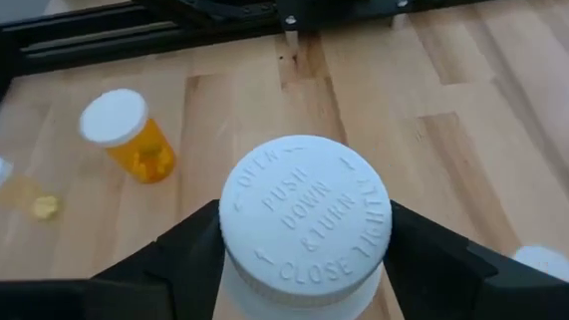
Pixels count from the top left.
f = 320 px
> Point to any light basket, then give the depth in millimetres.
I can't tell, because I don't see any light basket.
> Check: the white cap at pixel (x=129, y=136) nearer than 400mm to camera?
Yep.
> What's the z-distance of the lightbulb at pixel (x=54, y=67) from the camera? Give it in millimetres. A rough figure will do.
I can't tell, because I don't see any lightbulb.
